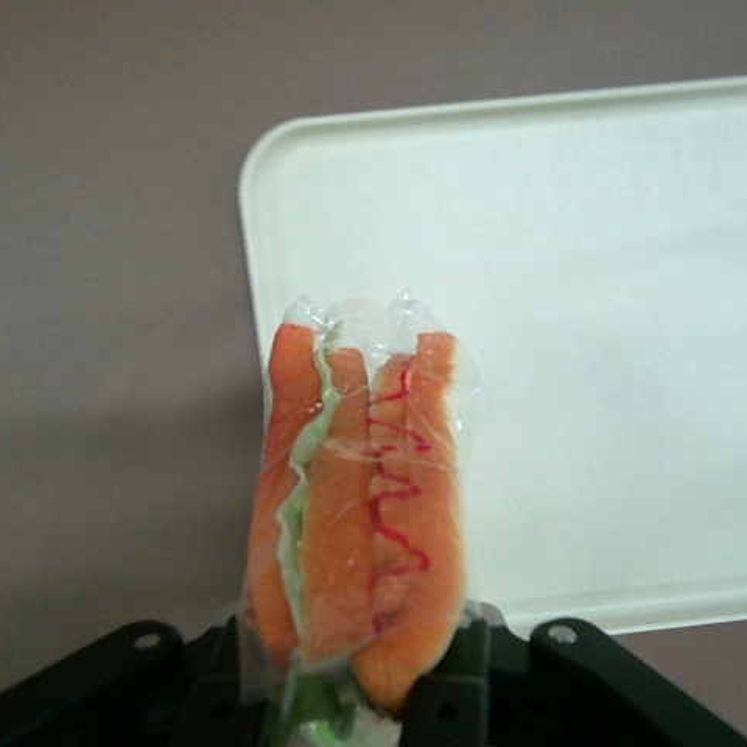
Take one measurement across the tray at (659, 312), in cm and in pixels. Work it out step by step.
Physical span ~ 27.0 cm
Edge pixels: (569, 95), (621, 632)
Apparent span = sqrt((621 - 569)**2 + (632 - 95)**2) = 540 px
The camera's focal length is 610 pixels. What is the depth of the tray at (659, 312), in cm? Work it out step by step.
Depth = focal length * physical span / apparent span = 610 * 27.0 / 540 = 30.5 cm
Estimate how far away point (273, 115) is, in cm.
28.2
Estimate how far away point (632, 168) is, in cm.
28.7
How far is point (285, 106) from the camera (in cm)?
28.1
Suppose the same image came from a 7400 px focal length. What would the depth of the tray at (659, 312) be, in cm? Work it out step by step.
Depth = focal length * physical span / apparent span = 7400 * 27.0 / 540 = 370.0 cm
